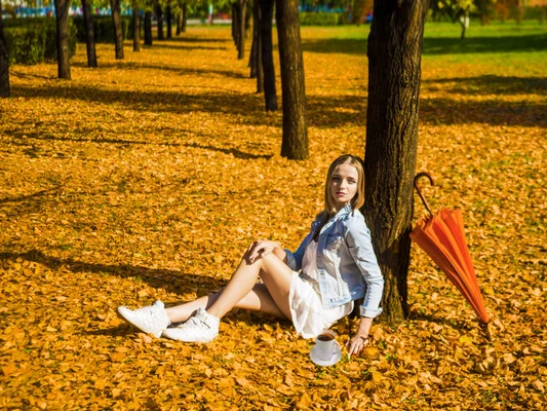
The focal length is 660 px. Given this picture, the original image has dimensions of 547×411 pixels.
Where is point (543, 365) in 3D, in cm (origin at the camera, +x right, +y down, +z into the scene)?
(181, 107, 448)

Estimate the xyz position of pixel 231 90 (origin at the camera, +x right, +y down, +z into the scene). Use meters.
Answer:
(-1.21, -3.28, 19.03)

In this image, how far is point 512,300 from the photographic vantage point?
5547 millimetres

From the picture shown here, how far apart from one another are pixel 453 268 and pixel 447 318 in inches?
25.6

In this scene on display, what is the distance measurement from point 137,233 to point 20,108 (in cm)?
847

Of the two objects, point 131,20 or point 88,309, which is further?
point 131,20

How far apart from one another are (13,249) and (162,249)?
1.41 metres

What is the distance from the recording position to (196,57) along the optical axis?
104 feet

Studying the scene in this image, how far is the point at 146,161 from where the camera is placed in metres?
10.2

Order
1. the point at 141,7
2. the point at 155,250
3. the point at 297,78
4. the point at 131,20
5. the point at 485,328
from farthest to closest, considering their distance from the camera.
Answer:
the point at 131,20 > the point at 141,7 > the point at 297,78 > the point at 155,250 > the point at 485,328

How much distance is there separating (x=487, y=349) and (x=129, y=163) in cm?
665

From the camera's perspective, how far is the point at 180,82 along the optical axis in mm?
20811

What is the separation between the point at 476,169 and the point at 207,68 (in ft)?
57.7

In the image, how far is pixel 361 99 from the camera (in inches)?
716

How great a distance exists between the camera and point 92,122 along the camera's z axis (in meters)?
13.0

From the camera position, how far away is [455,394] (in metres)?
4.16

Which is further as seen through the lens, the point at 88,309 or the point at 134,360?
the point at 88,309

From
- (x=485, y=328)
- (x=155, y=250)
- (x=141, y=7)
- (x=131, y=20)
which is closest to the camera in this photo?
(x=485, y=328)

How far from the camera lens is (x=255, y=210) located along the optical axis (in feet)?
26.8

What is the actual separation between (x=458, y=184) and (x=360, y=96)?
32.8ft

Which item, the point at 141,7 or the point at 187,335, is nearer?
the point at 187,335

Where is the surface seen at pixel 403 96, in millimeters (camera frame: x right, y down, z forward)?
(909, -763, 4644)

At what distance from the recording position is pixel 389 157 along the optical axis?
4713 millimetres
